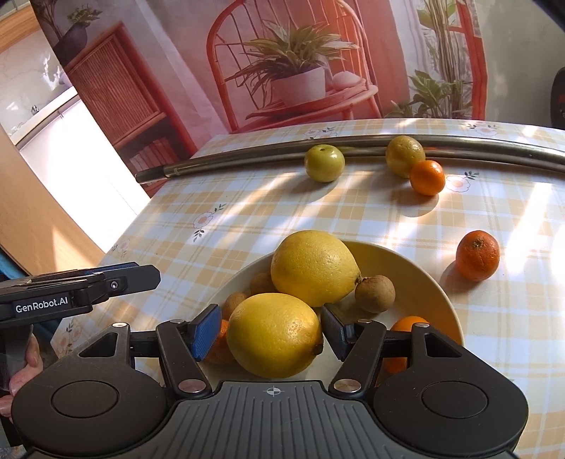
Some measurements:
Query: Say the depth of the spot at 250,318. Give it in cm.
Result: Somewhere near 12.4 cm.
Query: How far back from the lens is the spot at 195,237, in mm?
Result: Close to 331 mm.
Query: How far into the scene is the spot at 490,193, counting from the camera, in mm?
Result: The camera is 200 mm from the spot at 490,193.
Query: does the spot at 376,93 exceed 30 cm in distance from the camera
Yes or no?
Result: yes
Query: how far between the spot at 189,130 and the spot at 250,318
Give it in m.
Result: About 0.621 m, straight-line.
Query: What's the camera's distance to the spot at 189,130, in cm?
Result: It's about 60.9 cm away.
